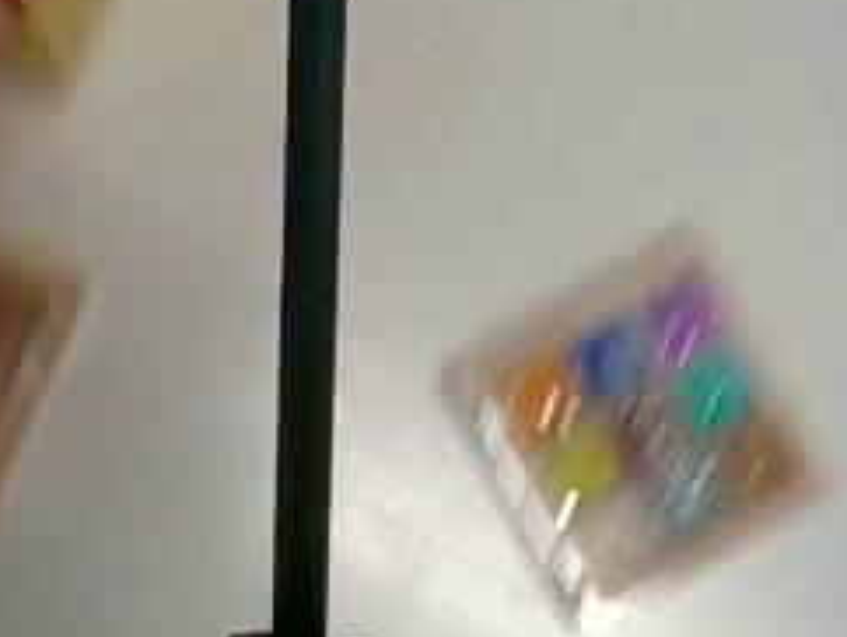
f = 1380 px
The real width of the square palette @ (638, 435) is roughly 7 cm.
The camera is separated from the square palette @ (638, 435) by 33 cm.
